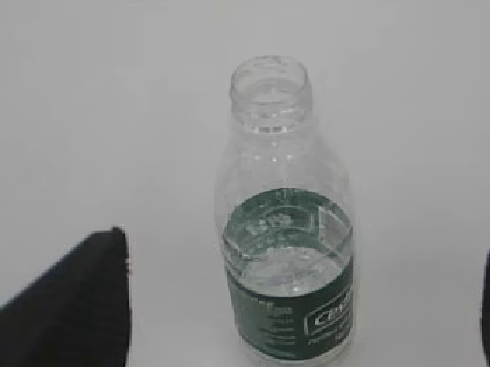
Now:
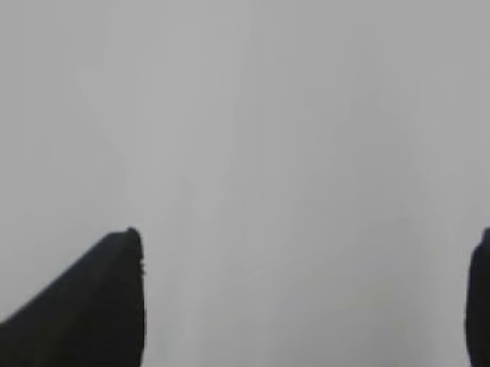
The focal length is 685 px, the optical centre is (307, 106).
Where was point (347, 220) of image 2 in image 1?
out of view
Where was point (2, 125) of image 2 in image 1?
out of view
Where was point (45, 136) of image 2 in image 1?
out of view
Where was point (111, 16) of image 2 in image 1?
out of view
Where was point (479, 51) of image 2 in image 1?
out of view
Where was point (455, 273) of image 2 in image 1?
out of view
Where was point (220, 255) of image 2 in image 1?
out of view
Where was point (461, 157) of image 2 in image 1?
out of view
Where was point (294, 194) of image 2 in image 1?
out of view
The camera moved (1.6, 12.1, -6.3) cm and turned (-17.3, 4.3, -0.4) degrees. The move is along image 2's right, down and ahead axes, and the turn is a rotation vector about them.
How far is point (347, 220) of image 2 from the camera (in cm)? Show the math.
Same point in image 1: out of view, so can't triangulate
Estimated depth ~ 33.7 cm
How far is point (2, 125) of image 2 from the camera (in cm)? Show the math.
Same point in image 1: out of view, so can't triangulate
Estimated depth ~ 36.3 cm
